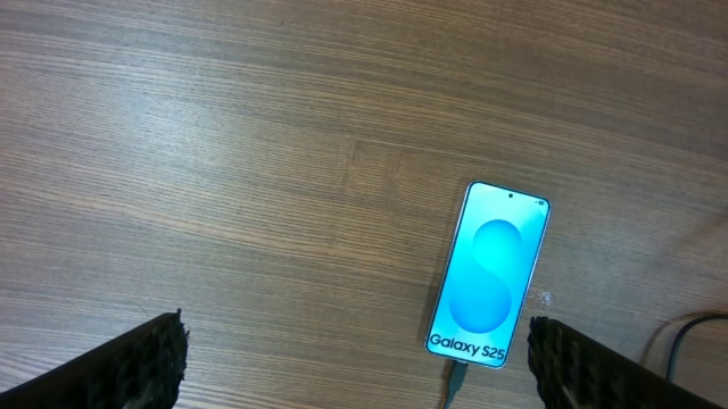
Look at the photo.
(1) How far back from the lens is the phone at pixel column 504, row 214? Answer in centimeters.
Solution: Maybe 29.6 centimeters.
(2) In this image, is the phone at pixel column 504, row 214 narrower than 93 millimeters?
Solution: Yes
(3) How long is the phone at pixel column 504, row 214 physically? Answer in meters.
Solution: Approximately 0.146 meters.
